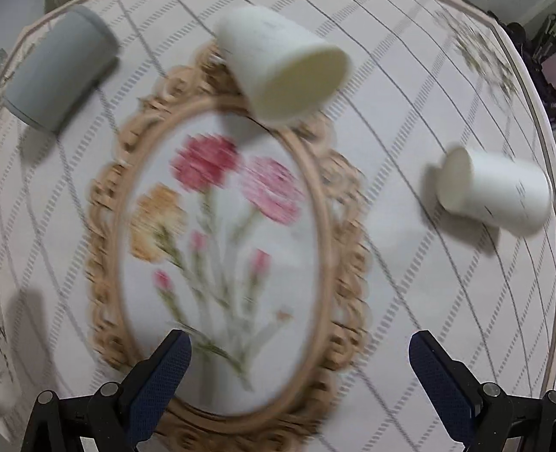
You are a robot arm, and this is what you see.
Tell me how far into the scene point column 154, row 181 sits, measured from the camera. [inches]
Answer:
6.9 in
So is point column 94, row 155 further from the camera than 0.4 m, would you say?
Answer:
No
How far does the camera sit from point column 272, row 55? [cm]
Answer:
12.5 cm
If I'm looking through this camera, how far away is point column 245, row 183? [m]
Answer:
0.179 m
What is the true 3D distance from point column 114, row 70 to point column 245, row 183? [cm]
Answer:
18.8 cm
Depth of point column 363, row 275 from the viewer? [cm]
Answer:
17.6 cm
